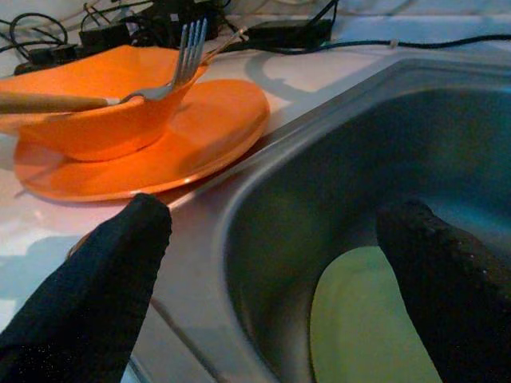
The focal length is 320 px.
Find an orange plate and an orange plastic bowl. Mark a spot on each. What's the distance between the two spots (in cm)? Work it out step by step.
Orange plate: pixel (220, 119), depth ≈ 30.8 cm
Orange plastic bowl: pixel (112, 132), depth ≈ 23.1 cm
Gap across the image ≈ 7.4 cm
Depth gap = 30.8 - 23.1 = 7.7 cm
Straight-line distance = √(gap across the image² + depth gap²) = √(7.4² + 7.7²) = 10.7 cm
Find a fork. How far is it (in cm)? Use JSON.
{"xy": [188, 36], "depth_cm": 18.4}
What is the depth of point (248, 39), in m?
0.563
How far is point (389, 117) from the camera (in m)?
0.337
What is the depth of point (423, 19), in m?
0.421
